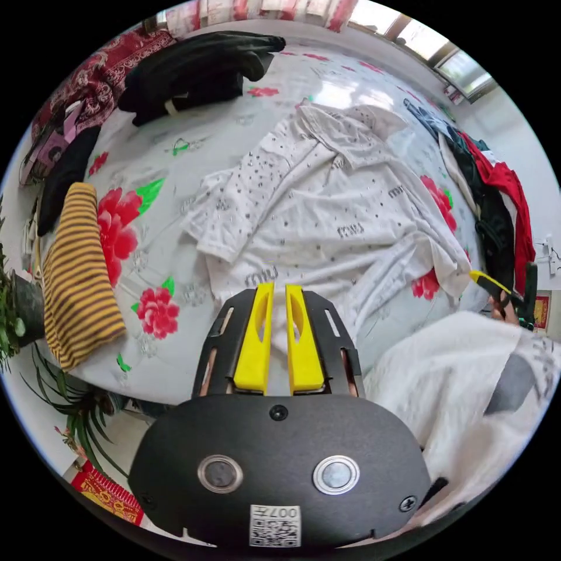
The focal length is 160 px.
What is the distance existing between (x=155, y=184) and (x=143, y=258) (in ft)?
0.62

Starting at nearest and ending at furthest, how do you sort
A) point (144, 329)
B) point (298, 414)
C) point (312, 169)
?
point (298, 414), point (144, 329), point (312, 169)

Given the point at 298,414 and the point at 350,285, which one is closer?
the point at 298,414

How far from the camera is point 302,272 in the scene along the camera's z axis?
32.6cm

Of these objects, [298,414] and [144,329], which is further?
[144,329]

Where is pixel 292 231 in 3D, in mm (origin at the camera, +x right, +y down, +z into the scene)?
(19, -109, 326)

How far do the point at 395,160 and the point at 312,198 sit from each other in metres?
0.39

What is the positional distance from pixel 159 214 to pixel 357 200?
1.535ft

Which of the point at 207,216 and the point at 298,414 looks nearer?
the point at 298,414

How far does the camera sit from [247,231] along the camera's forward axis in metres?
0.31

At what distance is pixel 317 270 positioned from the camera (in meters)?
0.33

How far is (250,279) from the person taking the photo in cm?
31.2

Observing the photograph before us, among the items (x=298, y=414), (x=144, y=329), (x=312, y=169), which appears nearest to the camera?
(x=298, y=414)

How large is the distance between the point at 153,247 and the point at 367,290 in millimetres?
476

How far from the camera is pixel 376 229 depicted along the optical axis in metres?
0.35

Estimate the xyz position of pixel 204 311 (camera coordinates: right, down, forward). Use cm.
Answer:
(-15.5, 5.2, 29.8)

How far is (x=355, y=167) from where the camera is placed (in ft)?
1.15

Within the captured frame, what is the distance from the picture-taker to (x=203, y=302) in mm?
299

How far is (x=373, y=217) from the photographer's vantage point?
0.35 metres

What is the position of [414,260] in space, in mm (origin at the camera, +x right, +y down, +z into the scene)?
(363, -68, 365)

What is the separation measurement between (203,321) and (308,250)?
25.5cm

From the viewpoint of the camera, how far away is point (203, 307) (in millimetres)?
299

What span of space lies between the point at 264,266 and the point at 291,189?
0.595 ft
